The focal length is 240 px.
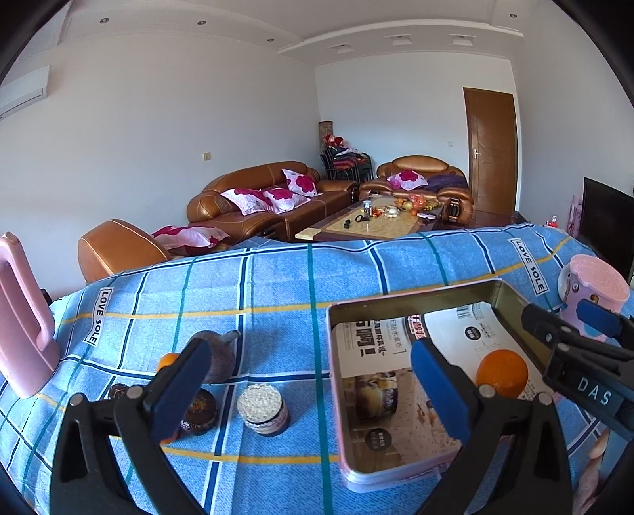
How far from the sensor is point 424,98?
111.44 inches

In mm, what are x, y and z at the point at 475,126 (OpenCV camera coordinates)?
(2604, -2263, 2636)

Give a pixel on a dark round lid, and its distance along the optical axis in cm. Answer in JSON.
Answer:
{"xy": [200, 410], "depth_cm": 14.9}

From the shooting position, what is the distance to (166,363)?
178mm

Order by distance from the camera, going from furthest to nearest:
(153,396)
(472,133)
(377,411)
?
(472,133), (377,411), (153,396)

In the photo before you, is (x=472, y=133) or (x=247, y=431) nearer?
(x=247, y=431)

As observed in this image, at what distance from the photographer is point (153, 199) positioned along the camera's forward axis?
186.7 centimetres

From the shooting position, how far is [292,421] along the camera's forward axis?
159 mm

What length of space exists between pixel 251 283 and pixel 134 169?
7.338ft

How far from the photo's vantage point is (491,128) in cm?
250.3

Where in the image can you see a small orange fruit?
[167, 361]

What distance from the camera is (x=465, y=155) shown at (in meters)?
2.937

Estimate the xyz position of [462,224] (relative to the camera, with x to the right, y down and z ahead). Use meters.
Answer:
(1.866, -0.571, 2.513)

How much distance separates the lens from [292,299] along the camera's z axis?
25.5 cm

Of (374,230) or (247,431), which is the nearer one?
(247,431)

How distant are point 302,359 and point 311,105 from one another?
14.644 ft

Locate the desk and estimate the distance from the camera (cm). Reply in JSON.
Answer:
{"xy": [277, 285], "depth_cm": 26.4}

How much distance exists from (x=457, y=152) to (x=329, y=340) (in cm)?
412.0

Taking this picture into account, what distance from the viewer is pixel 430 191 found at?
273.0 cm

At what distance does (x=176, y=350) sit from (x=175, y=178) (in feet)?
7.802
